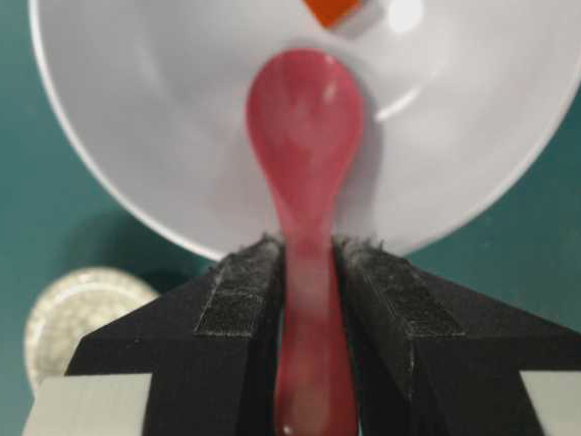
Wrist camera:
how far away is the spot at (x=180, y=125) from the camera in this shot
Report lengths in cm.
=> 22 centimetres.
Does the spot at (x=427, y=175) lie farther from the camera than the spot at (x=9, y=125)?
=> Nope.
Depth estimate for the spot at (x=542, y=40), please. Report lengths in cm.
=> 18 centimetres.
